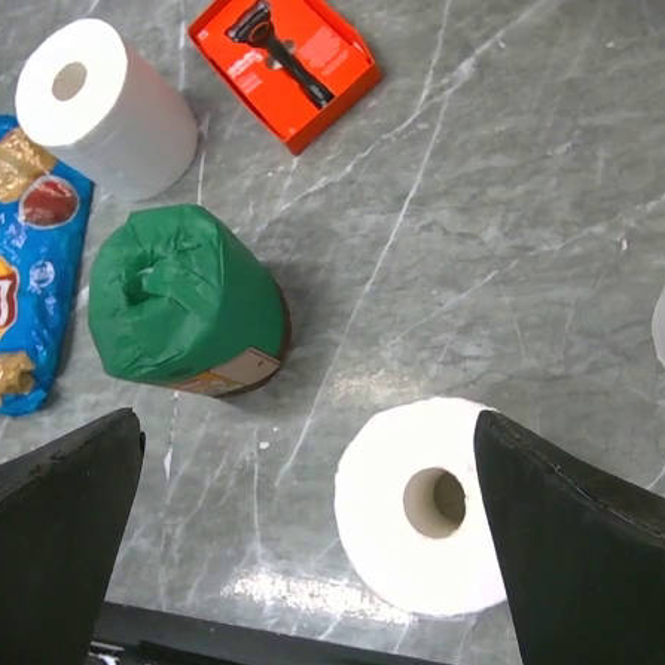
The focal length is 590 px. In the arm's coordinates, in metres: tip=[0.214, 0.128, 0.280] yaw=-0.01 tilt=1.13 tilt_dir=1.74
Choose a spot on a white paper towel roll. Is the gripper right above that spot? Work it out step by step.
White paper towel roll: at (92, 103)
Where the gripper would land: (439, 456)
Offset right in the image ≈ -0.249 m
Offset up in the image ≈ 0.268 m
Image right, in the arm's axes = (cos(yaw), sin(yaw)) = (cos(-0.01), sin(-0.01)) = (1.000, -0.010)
Image up, in the arm's axes = (-sin(yaw), cos(yaw)) = (0.010, 1.000)
Move = offset right × image right + offset up × image up = -0.249 × (1.000, -0.010) + 0.268 × (0.010, 1.000) = (-0.246, 0.270) m
Goal = tip + move = (0.214, 0.128) + (-0.246, 0.270) = (-0.032, 0.398) m
Distance to move = √((-0.246)² + 0.270²) = 0.365 m
Lined up (within 0.02 m)? 0.365 ≥ 0.02, so no
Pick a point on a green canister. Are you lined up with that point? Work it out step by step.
Green canister: at (188, 316)
Where the gripper would land: (439, 456)
Offset right in the image ≈ -0.147 m
Offset up in the image ≈ 0.087 m
Image right, in the arm's axes = (cos(yaw), sin(yaw)) = (cos(-0.01), sin(-0.01)) = (1.000, -0.010)
Image up, in the arm's axes = (-sin(yaw), cos(yaw)) = (0.010, 1.000)
Move = offset right × image right + offset up × image up = -0.147 × (1.000, -0.010) + 0.087 × (0.010, 1.000) = (-0.146, 0.088) m
Goal = tip + move = (0.214, 0.128) + (-0.146, 0.088) = (0.068, 0.216) m
Distance to move = √((-0.146)² + 0.088²) = 0.170 m
Lined up (within 0.02 m)? 0.170 ≥ 0.02, so no
